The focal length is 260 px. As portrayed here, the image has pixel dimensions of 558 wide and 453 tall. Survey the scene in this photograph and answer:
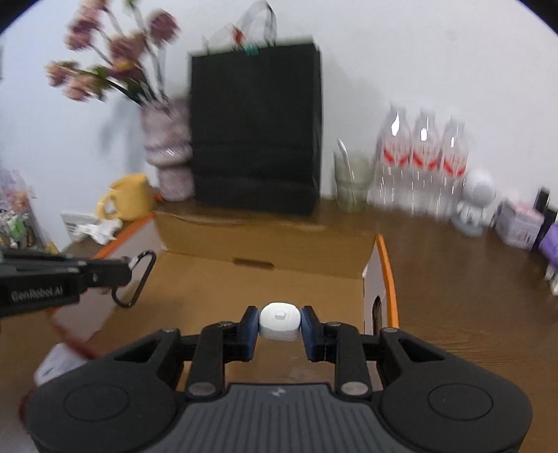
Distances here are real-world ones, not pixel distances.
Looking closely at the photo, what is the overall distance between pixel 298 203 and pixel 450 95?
1.314 feet

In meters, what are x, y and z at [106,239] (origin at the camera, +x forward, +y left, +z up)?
(0.431, 0.345, 0.021)

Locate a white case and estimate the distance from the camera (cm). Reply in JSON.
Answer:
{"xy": [280, 321], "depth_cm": 12.0}

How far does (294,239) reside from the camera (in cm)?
33.6

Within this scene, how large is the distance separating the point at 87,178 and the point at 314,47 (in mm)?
967

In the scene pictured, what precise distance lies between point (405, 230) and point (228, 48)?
484 mm

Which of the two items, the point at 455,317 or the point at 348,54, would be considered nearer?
the point at 455,317

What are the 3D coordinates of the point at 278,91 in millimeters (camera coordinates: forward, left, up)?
(382, 4, 271)

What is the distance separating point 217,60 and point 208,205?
31.0cm

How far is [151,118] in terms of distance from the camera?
17.92 inches

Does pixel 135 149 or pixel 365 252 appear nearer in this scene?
pixel 365 252

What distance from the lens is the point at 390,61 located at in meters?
0.375

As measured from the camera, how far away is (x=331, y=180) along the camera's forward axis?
0.559 m

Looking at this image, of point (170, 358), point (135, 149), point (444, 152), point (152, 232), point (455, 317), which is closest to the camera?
point (170, 358)

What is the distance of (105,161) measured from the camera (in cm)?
72.8

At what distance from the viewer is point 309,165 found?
43.8 centimetres

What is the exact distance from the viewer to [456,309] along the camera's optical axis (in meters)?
0.292

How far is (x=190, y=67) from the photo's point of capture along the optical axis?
393mm
